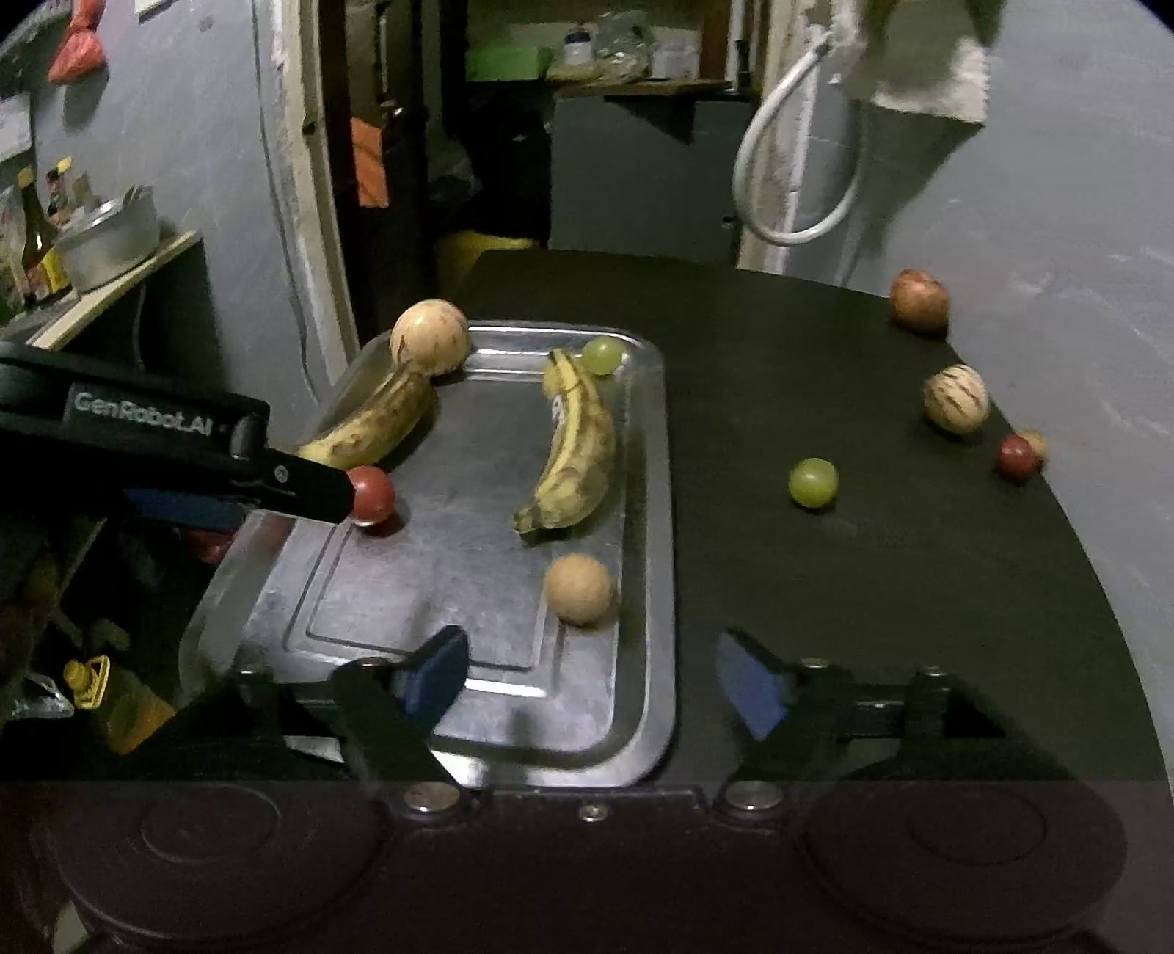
<question>If you trim the photo inward from its left edge, which gets cut off first, the green grape @ <813, 481> or the striped tan melon @ <430, 338>? Format: JSON</question>
<answer>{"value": "the striped tan melon"}</answer>
<question>To crop away whatever lies beyond the striped tan melon @ <430, 338>, on the side opposite the small red fruit @ <1018, 458>, which edge of the image would you trim, right or left? Format: JSON</question>
<answer>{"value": "left"}</answer>
<question>Looking through the back of a transparency of this image, is the green grape @ <813, 481> on the right or left of the small red fruit @ <1018, 458>? Format: JSON</question>
<answer>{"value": "right"}</answer>
<question>Towing the reddish-brown fruit @ <919, 301> and the green grape @ <813, 481> away from the lens together, is the green grape @ <813, 481> the trailing one? Format: JSON</question>
<answer>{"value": "yes"}</answer>
